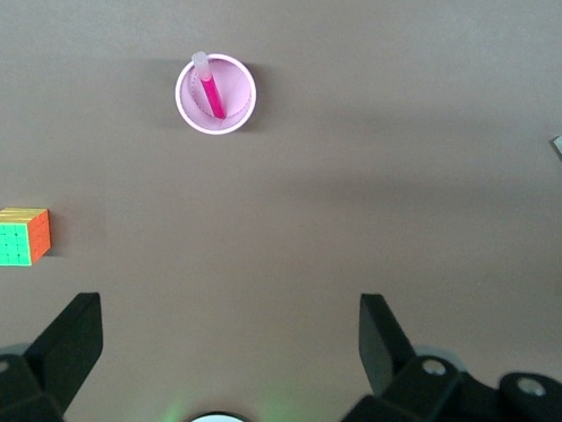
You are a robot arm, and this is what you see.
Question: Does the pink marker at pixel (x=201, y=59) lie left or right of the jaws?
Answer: The pink marker at pixel (x=201, y=59)? left.

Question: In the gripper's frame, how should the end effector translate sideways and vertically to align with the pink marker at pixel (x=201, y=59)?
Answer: Shift 0.051 m left and 0.136 m up.

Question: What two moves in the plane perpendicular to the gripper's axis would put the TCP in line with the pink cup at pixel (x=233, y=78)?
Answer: Move 0.022 m left and 0.124 m up.

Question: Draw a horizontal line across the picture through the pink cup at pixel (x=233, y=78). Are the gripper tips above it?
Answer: No.

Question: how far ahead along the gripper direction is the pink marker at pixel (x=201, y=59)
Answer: Close to 0.318 m.

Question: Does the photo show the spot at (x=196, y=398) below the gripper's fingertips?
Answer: Yes.

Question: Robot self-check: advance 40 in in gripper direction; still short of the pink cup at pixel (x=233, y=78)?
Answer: No.

